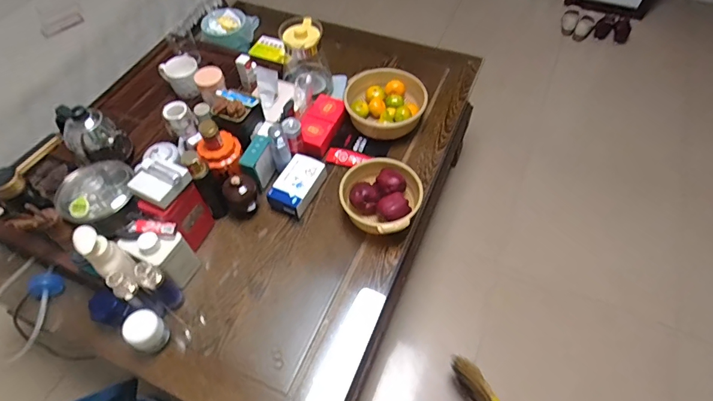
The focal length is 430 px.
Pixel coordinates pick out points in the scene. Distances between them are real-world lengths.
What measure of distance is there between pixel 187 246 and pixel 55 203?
11.68 inches

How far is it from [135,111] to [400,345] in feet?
3.671

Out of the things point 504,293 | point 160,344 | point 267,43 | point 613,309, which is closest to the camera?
point 160,344

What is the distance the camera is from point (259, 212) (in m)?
1.161

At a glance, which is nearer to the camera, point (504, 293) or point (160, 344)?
point (160, 344)

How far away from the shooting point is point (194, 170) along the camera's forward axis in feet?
3.172

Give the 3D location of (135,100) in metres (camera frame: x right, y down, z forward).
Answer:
(-0.660, -0.300, 1.275)

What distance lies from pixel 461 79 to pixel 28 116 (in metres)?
1.672

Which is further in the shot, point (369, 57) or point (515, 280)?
point (515, 280)

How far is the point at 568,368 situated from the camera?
1602 millimetres

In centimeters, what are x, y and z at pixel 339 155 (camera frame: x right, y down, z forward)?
(-4.9, -12.8, 122.6)

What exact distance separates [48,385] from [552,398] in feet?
5.552

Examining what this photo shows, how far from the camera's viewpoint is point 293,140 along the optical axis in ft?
3.778

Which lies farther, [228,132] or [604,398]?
[604,398]

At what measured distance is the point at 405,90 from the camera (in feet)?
4.411

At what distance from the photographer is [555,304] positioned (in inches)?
67.36

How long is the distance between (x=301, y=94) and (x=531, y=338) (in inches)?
51.59

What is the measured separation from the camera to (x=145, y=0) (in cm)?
206.4

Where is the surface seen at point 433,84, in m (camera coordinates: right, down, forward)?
(0.275, -0.416, 1.524)

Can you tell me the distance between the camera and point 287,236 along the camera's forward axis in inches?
43.58

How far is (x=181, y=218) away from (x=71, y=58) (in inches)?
52.81

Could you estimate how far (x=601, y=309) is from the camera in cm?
162.4

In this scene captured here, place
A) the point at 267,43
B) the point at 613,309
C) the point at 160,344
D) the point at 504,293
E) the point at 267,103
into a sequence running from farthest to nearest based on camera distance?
the point at 504,293
the point at 613,309
the point at 267,43
the point at 267,103
the point at 160,344
